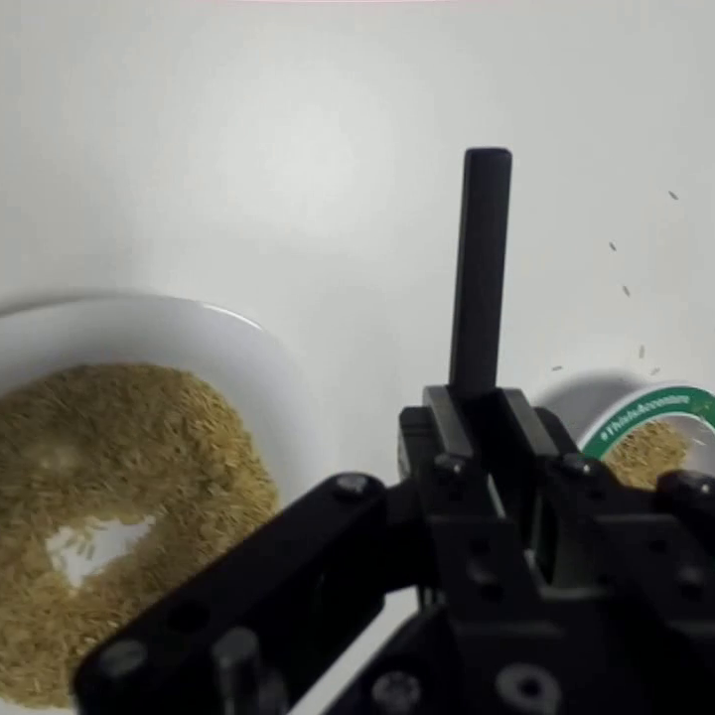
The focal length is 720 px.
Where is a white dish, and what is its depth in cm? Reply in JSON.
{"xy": [166, 328], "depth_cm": 32.3}
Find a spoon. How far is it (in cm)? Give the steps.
Location: (482, 268)
Endpoints: (471, 397), (489, 148)
Size in pixels = sqrt((489 - 471)^2 + (397 - 148)^2) = 250 px
True size: about 5.5 cm
Distance = focal length * true size / size in pixels = 720 * 5.5 / 250 = 15.8 cm
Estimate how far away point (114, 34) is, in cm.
29.3
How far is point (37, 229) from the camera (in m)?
0.297
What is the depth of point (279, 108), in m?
0.327
